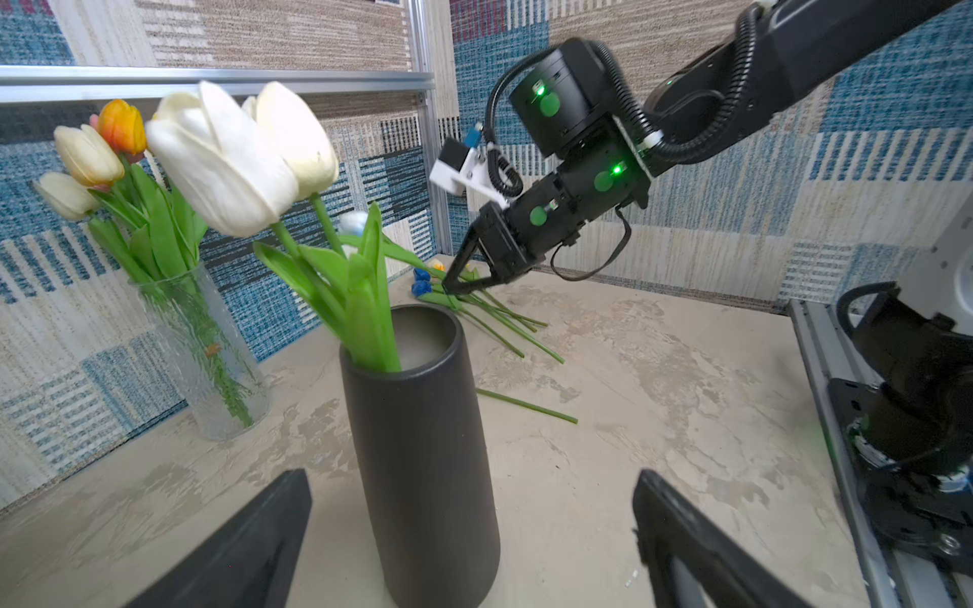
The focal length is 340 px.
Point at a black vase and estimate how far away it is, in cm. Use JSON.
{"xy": [413, 410], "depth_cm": 17.4}
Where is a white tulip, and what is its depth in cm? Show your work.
Location: (224, 165)
Edges: (181, 191), (259, 129)
Span in the image = √((259 − 181)² + (191 − 129)²) = 100 px
Actual span ≈ 3.1 cm
Depth = focal length × actual span ÷ span in the image = 340 × 3.1 ÷ 100 = 10.5 cm
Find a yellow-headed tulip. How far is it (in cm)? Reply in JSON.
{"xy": [119, 119], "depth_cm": 32.2}
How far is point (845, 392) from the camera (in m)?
0.392
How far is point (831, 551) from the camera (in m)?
0.272
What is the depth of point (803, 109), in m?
0.477
